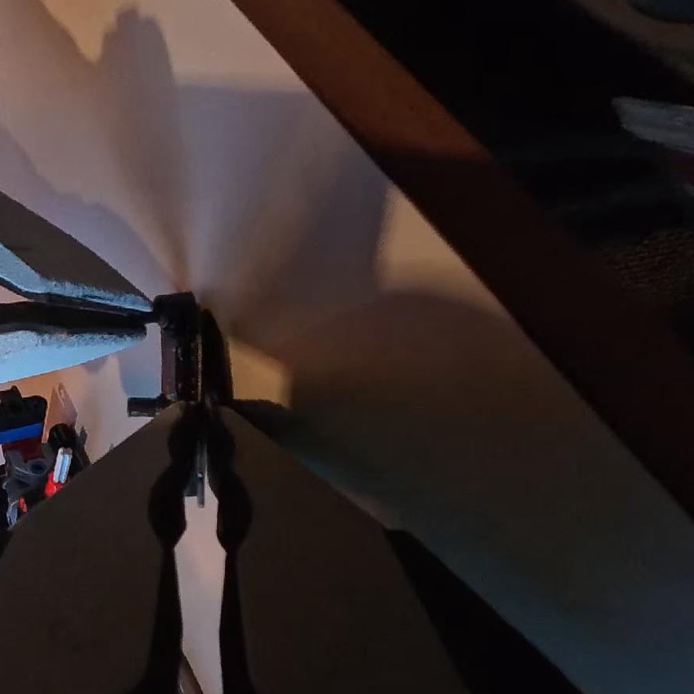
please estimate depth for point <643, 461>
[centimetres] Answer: 8.4
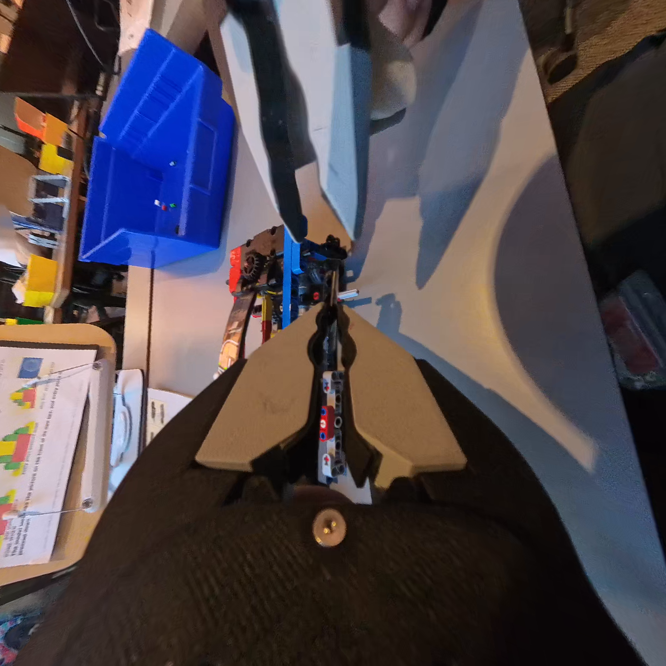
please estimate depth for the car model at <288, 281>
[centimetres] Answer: 18.7
